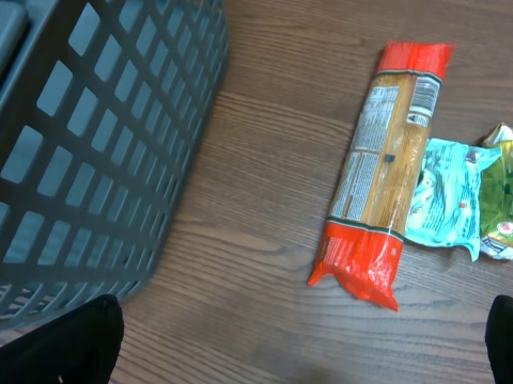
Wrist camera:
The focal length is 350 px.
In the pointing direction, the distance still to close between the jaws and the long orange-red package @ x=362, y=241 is 20 cm.
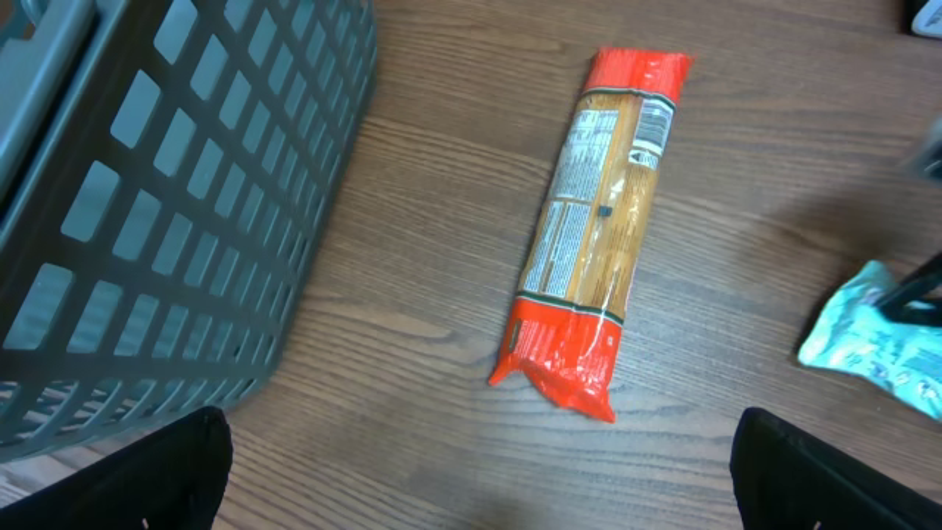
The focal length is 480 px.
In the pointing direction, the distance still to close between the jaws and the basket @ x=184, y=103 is 12 cm.
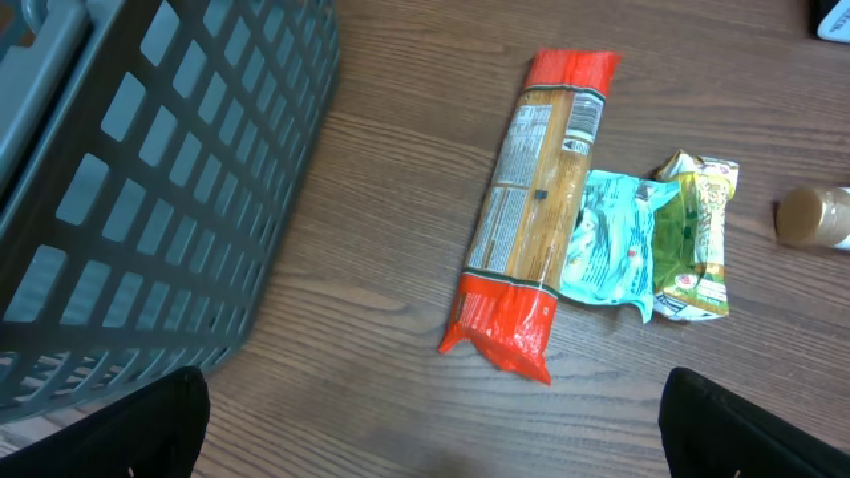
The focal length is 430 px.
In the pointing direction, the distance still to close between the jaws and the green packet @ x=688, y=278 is 20 cm.
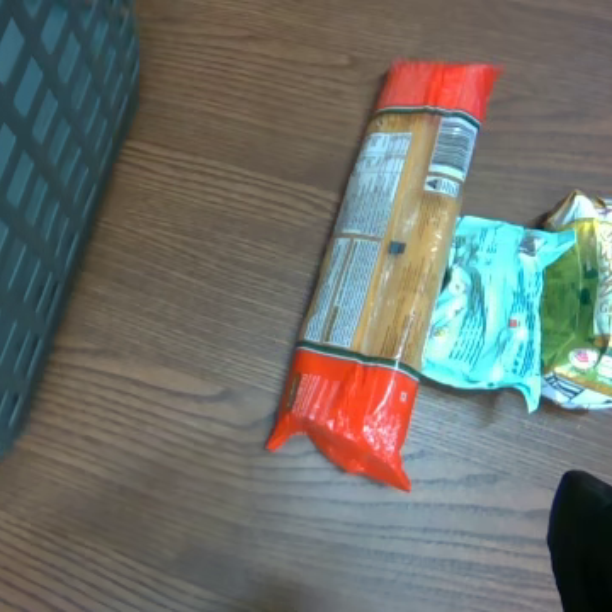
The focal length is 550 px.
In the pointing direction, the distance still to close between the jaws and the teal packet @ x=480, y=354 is 22 cm.
